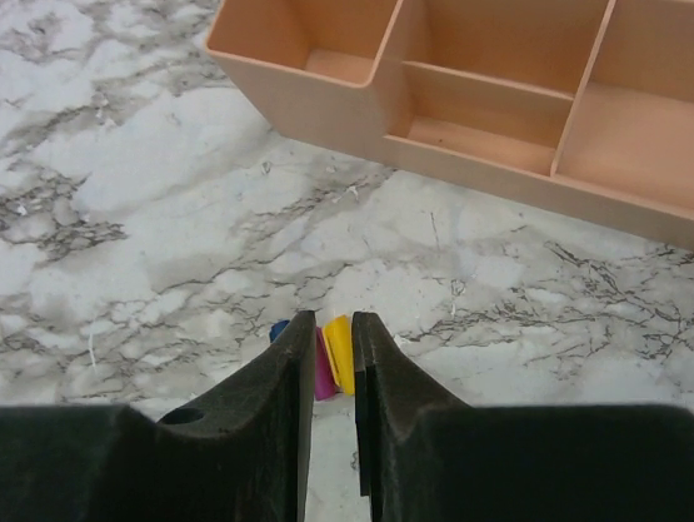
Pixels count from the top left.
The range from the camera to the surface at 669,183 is 222 mm.
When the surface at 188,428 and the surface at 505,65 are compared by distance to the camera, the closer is the surface at 188,428.
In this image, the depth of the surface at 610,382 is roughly 234 mm.
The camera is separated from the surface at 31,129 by 359 mm.
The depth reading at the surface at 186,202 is 314 mm.
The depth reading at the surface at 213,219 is 307 mm.
